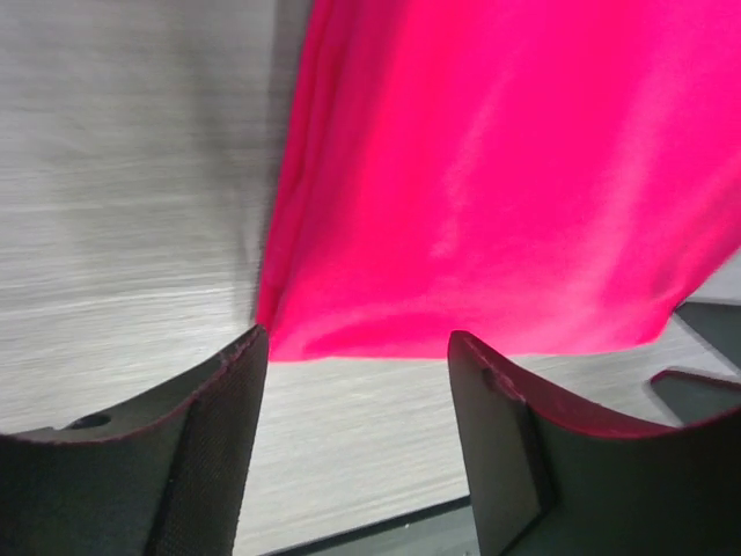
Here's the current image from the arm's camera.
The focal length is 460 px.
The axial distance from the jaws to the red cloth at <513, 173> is 0.049 m.
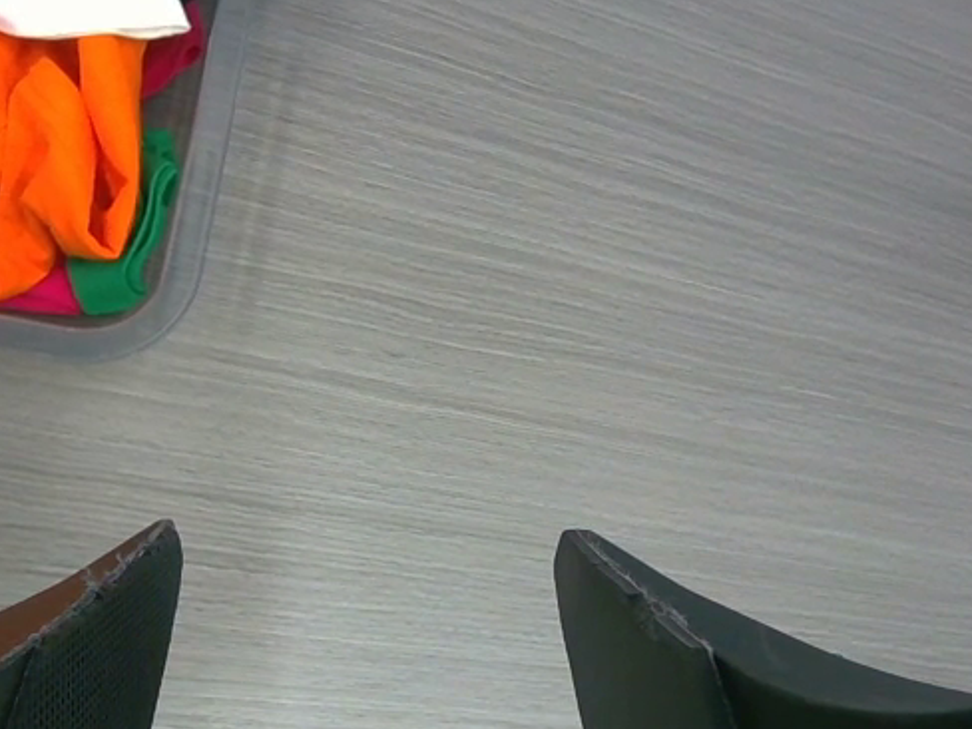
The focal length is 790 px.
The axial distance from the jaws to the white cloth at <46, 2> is 0.216 m.
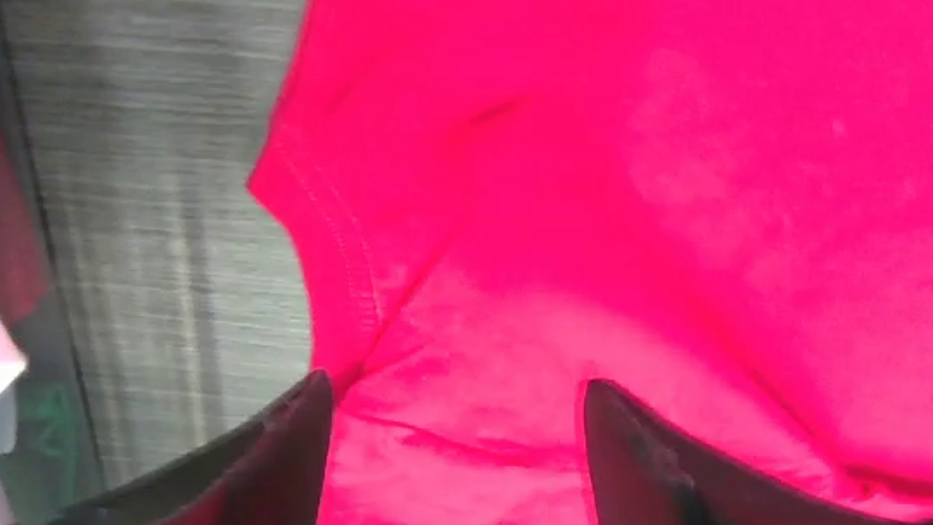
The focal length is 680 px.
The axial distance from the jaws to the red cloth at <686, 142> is 0.103 m.
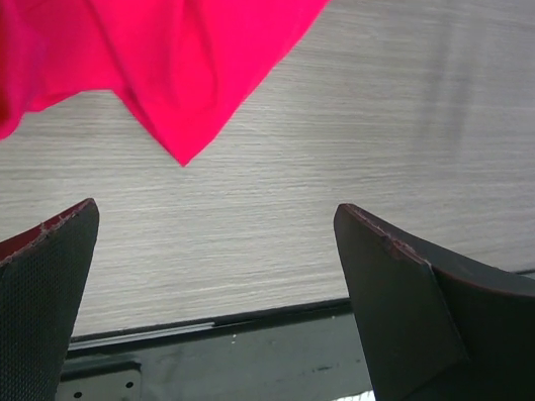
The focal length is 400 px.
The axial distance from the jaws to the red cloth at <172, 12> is 0.141 m.
